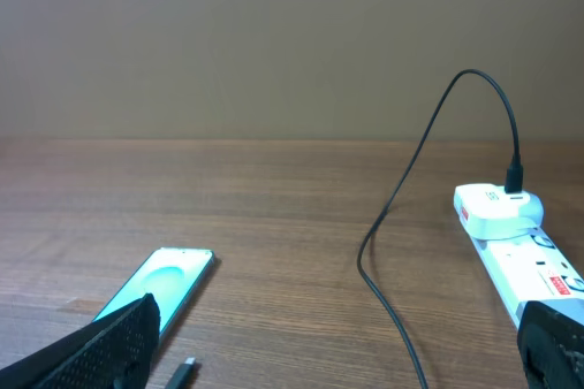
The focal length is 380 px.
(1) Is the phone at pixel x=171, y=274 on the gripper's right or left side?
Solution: From what I can see, left.
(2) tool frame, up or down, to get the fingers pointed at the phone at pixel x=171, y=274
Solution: Go down.
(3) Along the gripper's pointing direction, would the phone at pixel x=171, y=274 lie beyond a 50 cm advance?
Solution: No.
